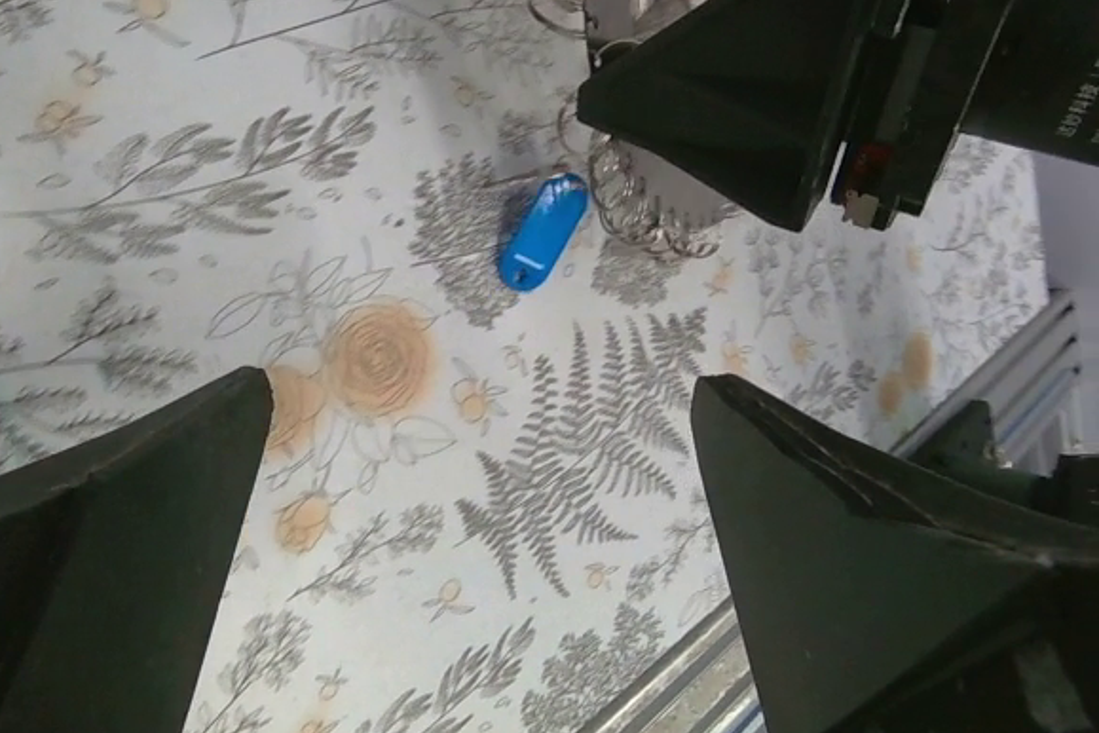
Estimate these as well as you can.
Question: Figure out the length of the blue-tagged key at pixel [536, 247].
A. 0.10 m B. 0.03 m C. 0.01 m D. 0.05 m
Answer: D

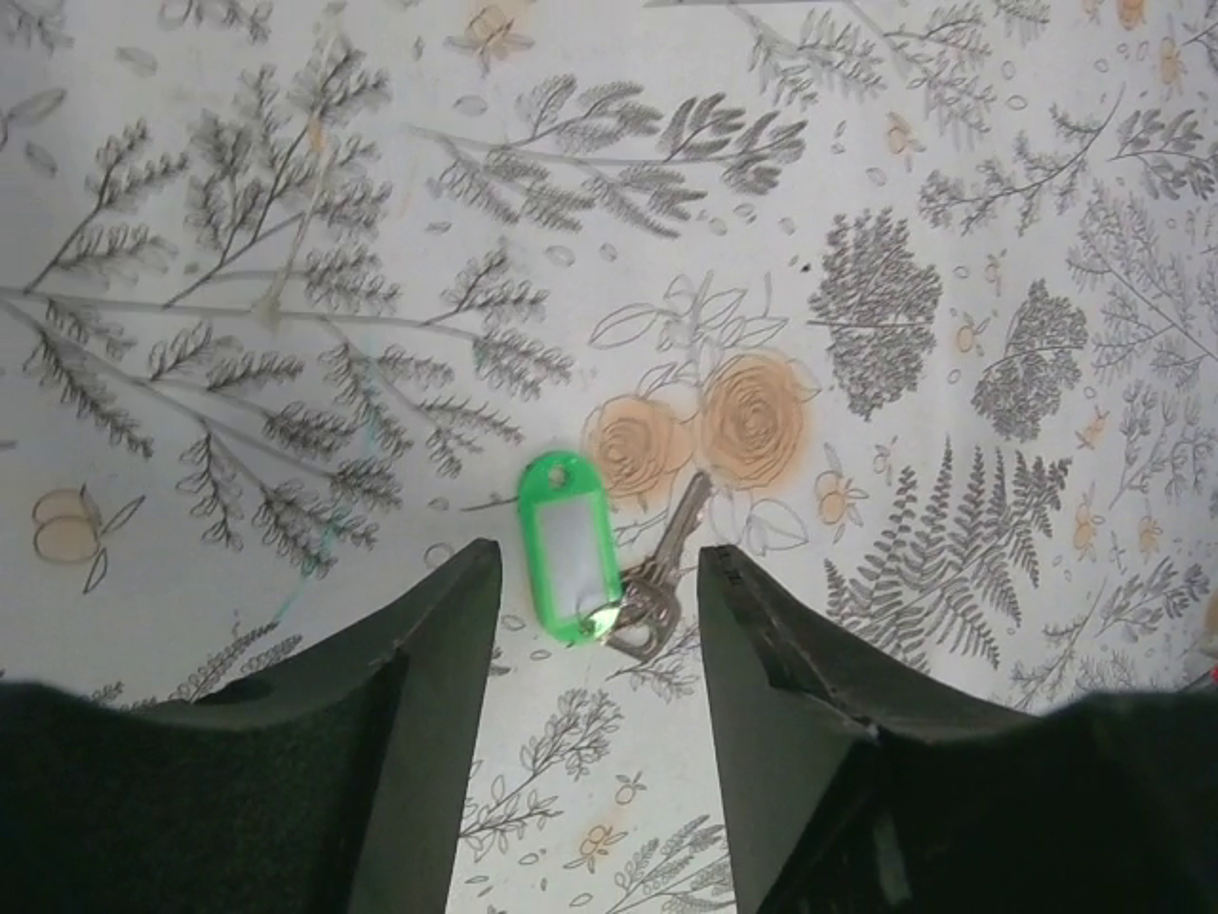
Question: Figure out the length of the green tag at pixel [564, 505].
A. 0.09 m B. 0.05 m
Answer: B

